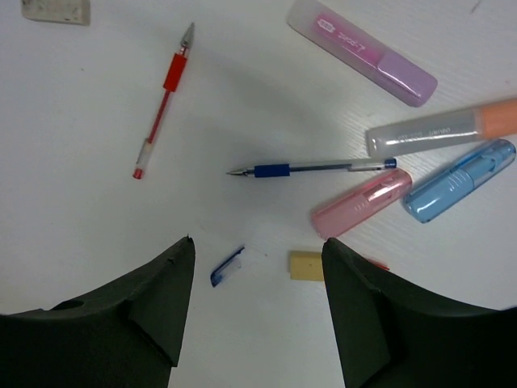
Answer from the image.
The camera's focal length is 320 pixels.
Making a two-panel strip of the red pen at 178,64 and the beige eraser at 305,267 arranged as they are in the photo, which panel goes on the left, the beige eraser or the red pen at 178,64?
the red pen
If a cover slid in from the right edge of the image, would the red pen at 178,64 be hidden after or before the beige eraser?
after
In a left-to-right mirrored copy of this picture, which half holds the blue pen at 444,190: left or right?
left
